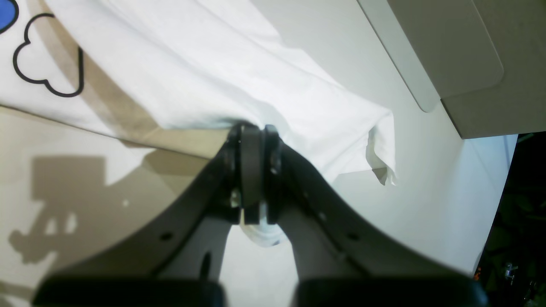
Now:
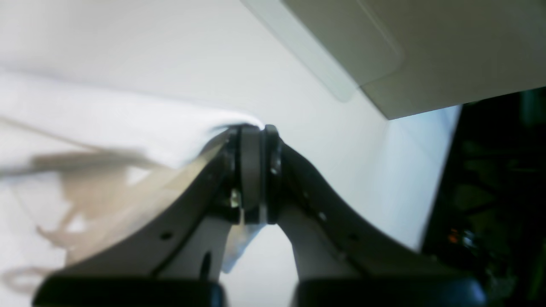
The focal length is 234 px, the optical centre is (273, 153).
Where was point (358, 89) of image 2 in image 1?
[438, 102]
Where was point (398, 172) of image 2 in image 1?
[466, 193]
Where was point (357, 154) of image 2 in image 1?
[433, 167]
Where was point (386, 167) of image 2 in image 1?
[456, 185]
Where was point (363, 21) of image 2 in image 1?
[473, 31]
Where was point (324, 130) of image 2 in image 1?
[407, 136]
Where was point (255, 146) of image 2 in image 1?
on the gripper
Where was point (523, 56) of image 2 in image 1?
out of view
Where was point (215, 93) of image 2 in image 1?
[319, 78]
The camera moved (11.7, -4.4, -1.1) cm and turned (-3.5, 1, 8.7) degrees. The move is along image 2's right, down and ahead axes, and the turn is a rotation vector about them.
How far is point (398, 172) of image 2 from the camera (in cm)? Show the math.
Match in image 1: (466, 193)
Lens distortion: small
Corrected for the turn = (466, 193) rotated by (3.5, -1, -8.7) degrees = (461, 149)
Shift in x = 461 − 398 = 63 px
Pixels from centre = 461 − 273 = 188 px
Depth = (focal length × move right − pixels from centre × move ahead) ÷ shift = (234 × 11.7 − 188 × (-1.1)) ÷ 63 = (2737.8 − (-206.8)) ÷ 63 = 2944.6 ÷ 63 = 46.7 cm
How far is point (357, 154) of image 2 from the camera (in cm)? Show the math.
Match in image 1: (433, 167)
Lens distortion: small
Corrected for the turn = (433, 167) rotated by (3.5, -1, -8.7) degrees = (426, 129)
Shift in x = 426 − 357 = 69 px
Pixels from centre = 426 − 273 = 153 px
Depth = (focal length × move right − pixels from centre × move ahead) ÷ shift = (234 × 11.7 − 153 × (-1.1)) ÷ 69 = (2737.8 − (-168.3)) ÷ 69 = 2906.1 ÷ 69 = 42.1 cm
